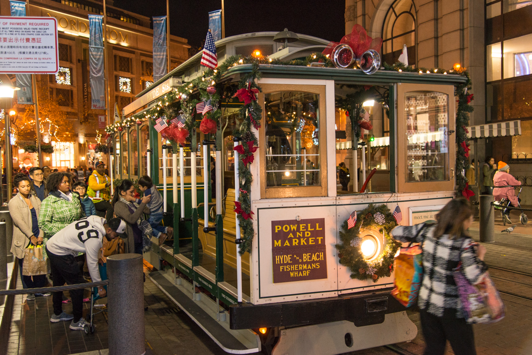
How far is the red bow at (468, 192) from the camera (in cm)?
510.2
